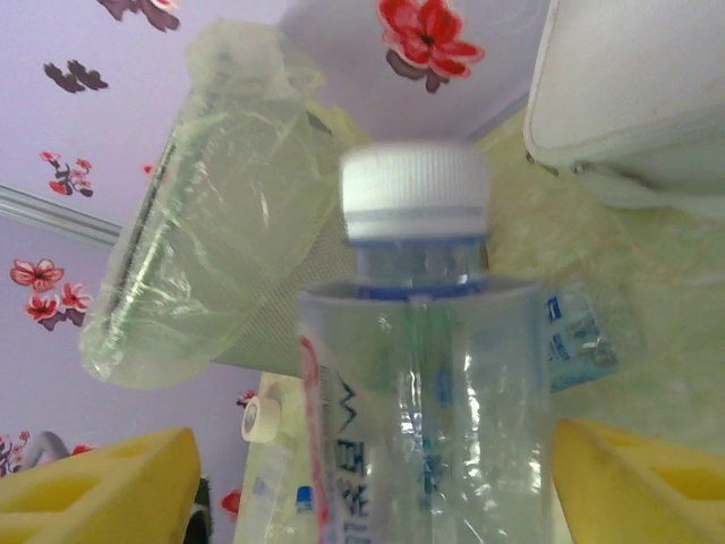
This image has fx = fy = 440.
The side of the image the bin at pixel (181, 215) must move toward to reach the white box at pixel (634, 102) is the right.
the on-screen vertical direction for getting the white box at pixel (634, 102) to the bin at pixel (181, 215) is down
